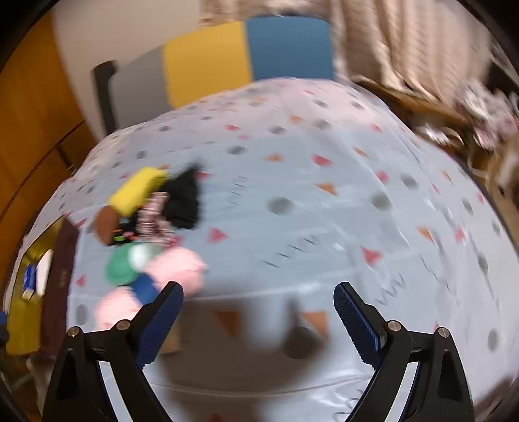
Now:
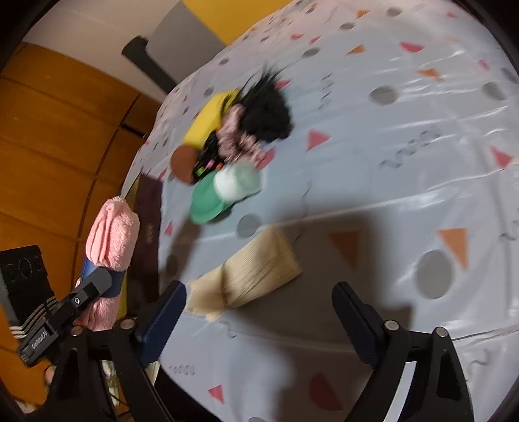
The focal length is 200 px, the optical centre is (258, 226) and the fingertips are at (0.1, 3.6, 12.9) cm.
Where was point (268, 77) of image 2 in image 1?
[195, 168]
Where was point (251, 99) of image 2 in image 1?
[175, 187]
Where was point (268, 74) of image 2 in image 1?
[195, 165]
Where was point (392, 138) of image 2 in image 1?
[277, 242]
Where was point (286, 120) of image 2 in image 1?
[197, 216]
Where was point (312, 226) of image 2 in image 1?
[201, 305]
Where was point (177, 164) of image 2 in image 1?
[101, 224]
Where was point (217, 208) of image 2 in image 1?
[130, 277]
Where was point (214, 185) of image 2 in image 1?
[131, 257]
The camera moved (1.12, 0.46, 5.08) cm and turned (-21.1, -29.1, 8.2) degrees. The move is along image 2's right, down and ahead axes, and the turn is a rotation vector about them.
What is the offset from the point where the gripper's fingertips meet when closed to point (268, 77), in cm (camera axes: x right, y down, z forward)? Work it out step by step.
In image 1: (195, 168)
Lens distortion: too large to triangulate
Depth by eye ≈ 20.5 cm
Right of the camera ≈ 1.3 cm
Down from the camera ≈ -19.2 cm
From the fingertips = (right, down, depth) - fingertips = (1.3, -19.2, 20.5) - (0.1, 3.6, 12.9) = (1.2, -22.8, 7.6) cm
Between the fingers? no
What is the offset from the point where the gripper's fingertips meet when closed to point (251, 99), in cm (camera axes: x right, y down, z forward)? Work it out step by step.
In image 1: (175, 187)
Lens distortion: too large to triangulate
Depth by eye ≈ 20.5 cm
Right of the camera ≈ -0.8 cm
Down from the camera ≈ -15.3 cm
From the fingertips = (right, down, depth) - fingertips = (-0.8, -15.3, 20.5) - (0.1, 3.6, 12.9) = (-0.9, -18.9, 7.6) cm
Between the fingers? no
